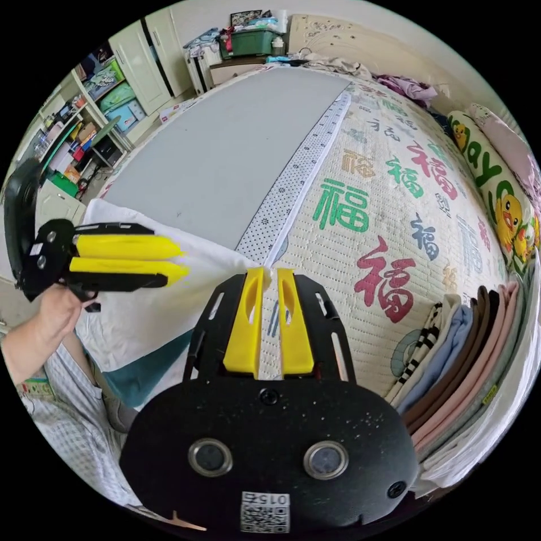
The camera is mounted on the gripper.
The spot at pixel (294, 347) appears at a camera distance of 0.065 meters.
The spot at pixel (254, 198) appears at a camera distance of 0.241 meters.
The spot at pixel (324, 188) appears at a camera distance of 0.252 meters.
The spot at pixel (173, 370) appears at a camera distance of 0.185 meters.
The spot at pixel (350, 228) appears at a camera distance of 0.232 meters.
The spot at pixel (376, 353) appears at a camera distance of 0.186 meters.
